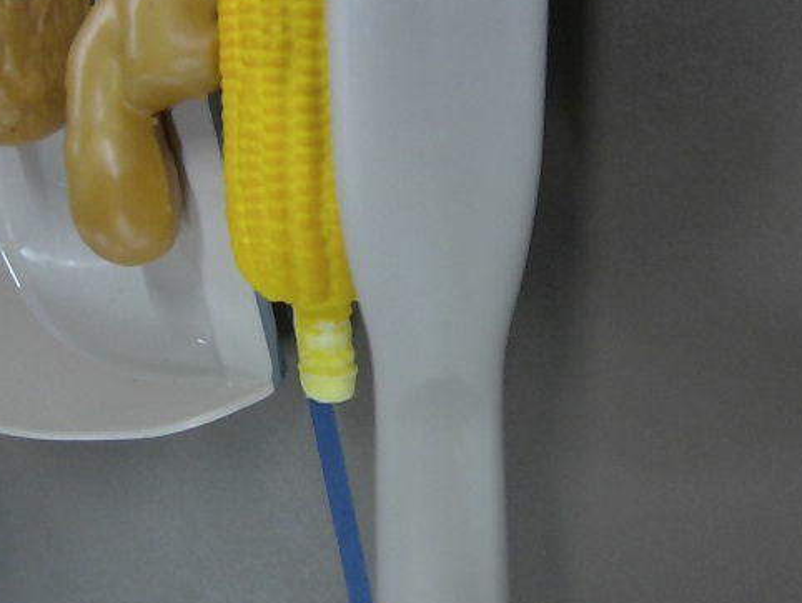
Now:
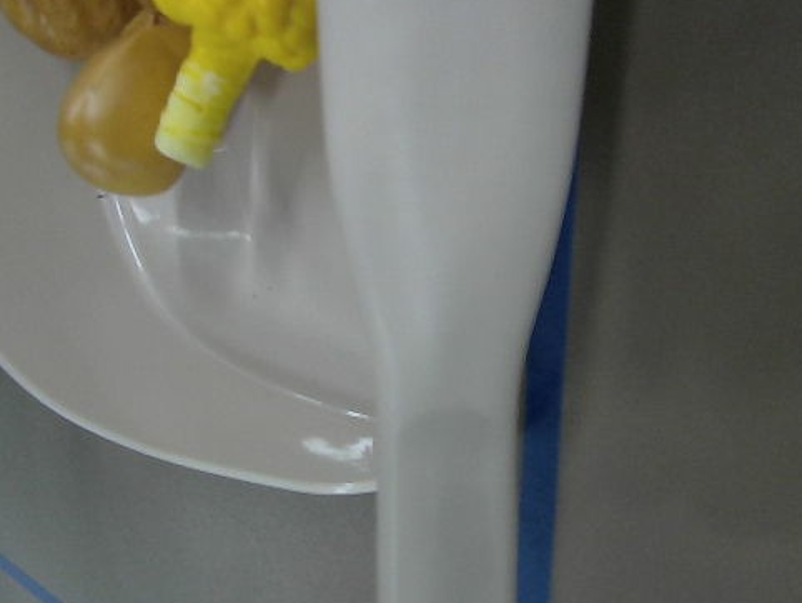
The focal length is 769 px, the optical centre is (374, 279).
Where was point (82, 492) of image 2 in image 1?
out of view
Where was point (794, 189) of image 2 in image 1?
hidden
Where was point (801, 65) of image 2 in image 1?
out of view
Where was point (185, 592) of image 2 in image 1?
[90, 593]
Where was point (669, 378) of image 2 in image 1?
hidden
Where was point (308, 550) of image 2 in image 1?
[174, 500]
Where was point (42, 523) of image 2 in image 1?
out of view
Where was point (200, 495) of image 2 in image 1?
[83, 493]
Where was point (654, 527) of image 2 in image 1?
hidden
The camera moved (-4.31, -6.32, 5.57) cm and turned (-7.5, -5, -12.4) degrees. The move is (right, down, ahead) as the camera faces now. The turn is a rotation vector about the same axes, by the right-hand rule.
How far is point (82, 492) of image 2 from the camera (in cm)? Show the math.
Match in image 1: out of view, so can't triangulate
Depth ~ 37.2 cm
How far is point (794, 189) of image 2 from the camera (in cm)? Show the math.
Match in image 1: hidden, so can't triangulate
Depth ~ 15.1 cm
